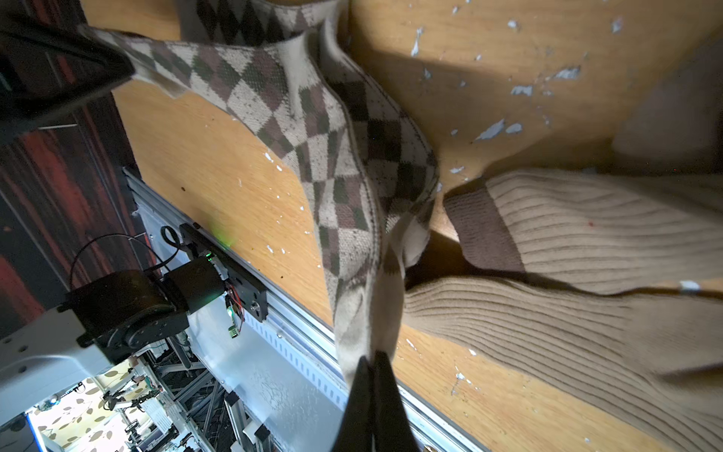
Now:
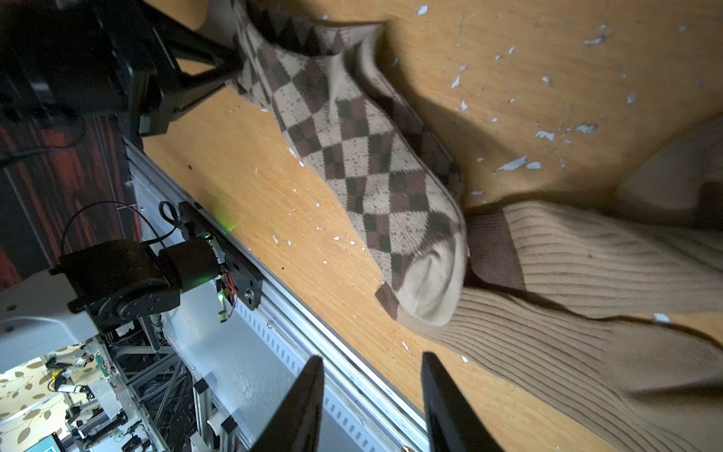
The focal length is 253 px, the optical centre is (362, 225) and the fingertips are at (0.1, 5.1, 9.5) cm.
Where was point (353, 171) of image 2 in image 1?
[317, 174]
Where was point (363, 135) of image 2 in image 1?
[324, 132]
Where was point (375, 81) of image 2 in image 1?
[342, 64]
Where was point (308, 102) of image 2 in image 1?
[266, 99]
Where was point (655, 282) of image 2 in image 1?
[673, 245]
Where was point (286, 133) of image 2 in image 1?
[258, 138]
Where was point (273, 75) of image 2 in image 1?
[220, 76]
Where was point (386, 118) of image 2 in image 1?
[341, 111]
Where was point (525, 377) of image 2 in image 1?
[539, 366]
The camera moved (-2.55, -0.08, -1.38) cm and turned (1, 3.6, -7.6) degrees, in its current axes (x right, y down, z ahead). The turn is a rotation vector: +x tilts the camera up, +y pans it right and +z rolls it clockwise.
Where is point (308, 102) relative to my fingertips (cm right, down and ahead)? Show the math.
In image 1: (266, 99)
Lens distortion: small
Corrected for the turn = (266, 99) rotated by (-1, -3.6, 7.6) degrees = (266, 89)
Parallax in x = 266 − 308 = -42 px
Pixels from centre = 266 − 362 = -96 px
Depth = (focal length × move right − pixels from centre × move ahead) ÷ parallax = (253 × (-2.55) − (-96) × (-1.38)) ÷ (-42) = (-645.15 − 132.48) ÷ (-42) = -777.63 ÷ (-42) = 18.5 cm
Right of the camera ≈ -3.9 cm
Down from the camera ≈ -8.4 cm
From the fingertips = (right, down, depth) − fingertips = (-3.9, -8.4, 18.5) − (0.1, 5.1, 9.5) = (-4.0, -13.5, 9.0) cm
Between the fingers? no
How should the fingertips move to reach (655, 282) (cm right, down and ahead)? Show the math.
In image 1: (673, 245)
Lens distortion: small
Corrected for the turn = (673, 245) rotated by (-1, -3.6, 7.6) degrees = (632, 285)
Parallax in x = 632 − 655 = -23 px
Pixels from centre = 632 − 362 = 270 px
Depth = (focal length × move right − pixels from centre × move ahead) ÷ parallax = (253 × (-2.55) − 270 × (-1.38)) ÷ (-23) = (-645.15 − (-372.6)) ÷ (-23) = -272.55 ÷ (-23) = 11.8 cm
Right of the camera ≈ 13.7 cm
Down from the camera ≈ 2.5 cm
From the fingertips = (right, down, depth) − fingertips = (13.7, 2.5, 11.8) − (0.1, 5.1, 9.5) = (13.6, -2.6, 2.3) cm
Between the fingers? no
